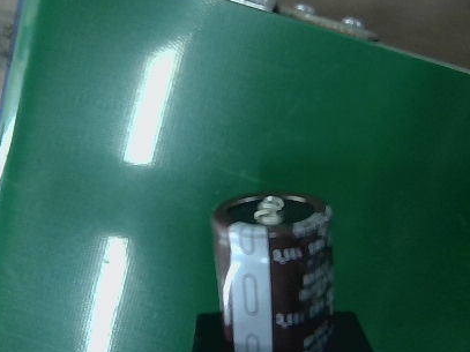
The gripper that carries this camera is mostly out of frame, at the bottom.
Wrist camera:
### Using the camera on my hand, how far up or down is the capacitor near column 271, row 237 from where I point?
Up: 4.3 centimeters

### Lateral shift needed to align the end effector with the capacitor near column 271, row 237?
Left: 0.4 centimeters

